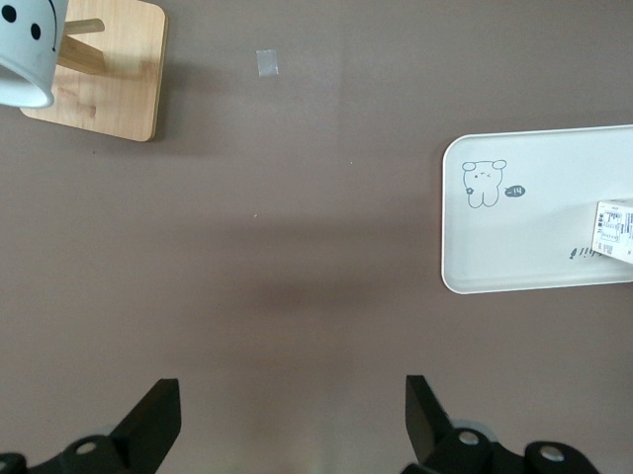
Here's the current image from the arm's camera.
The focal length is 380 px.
Is pixel 467,188 less than 30 cm from the camera? True or false?
Answer: false
In this image, is pixel 576,194 over 33 cm away from the camera? True or false?
Answer: true
Depth to pixel 5,126, please. Tell me briefly.
Answer: About 48.0 cm from the camera.
Tell me the distance from the camera to pixel 329,274. Tell me briefly.
Answer: Somewhere near 53.7 cm.
What is the depth separation between pixel 471,126 and pixel 544,346, the farther of the two? Tell me briefly.
Answer: Approximately 7.7 cm.
Kindly provide the distance between pixel 576,194 and pixel 471,126. Tell me briefly.
Answer: Roughly 17.6 cm in a straight line.
If I'm looking through this camera, how far away is pixel 38,276? Tell me briefly.
Answer: Estimated at 52.7 cm.
